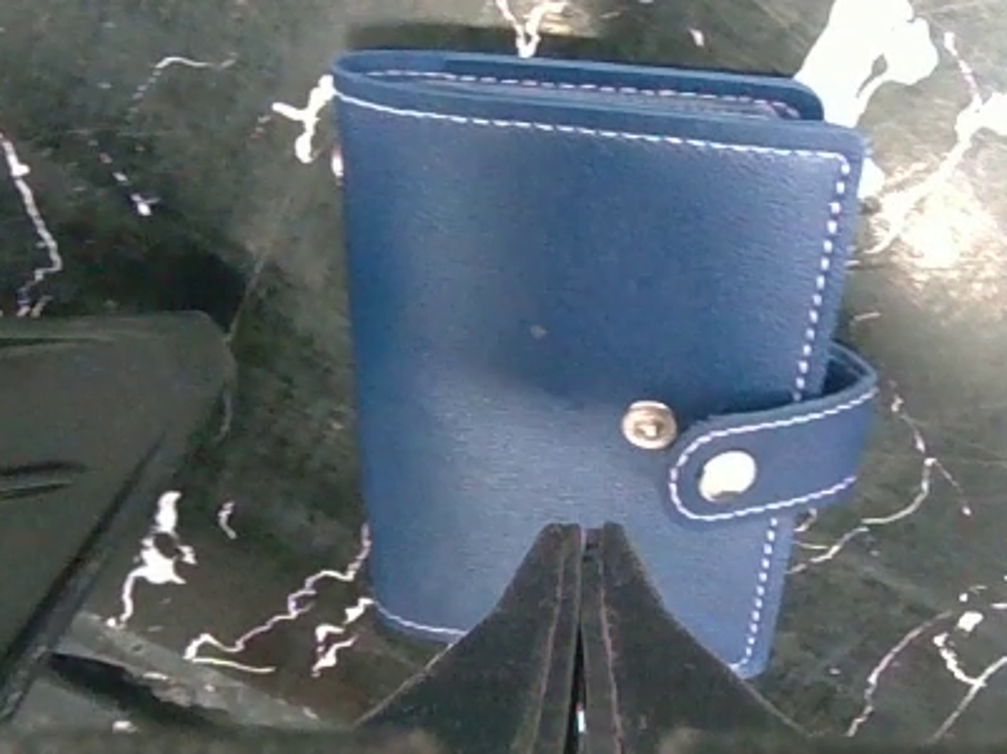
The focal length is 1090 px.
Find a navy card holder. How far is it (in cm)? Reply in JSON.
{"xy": [604, 211], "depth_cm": 15.6}
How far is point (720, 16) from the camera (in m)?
0.159
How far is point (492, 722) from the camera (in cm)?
7.9
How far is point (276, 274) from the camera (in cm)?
18.9
